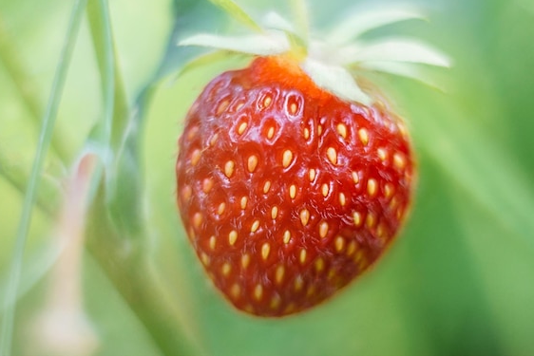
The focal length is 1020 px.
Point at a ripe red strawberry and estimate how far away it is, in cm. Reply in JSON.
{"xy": [289, 185], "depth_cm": 8.9}
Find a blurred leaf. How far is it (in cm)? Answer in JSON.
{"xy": [241, 44], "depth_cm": 8.8}
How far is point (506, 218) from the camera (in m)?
0.11
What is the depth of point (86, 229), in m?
0.10
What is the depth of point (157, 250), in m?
0.10
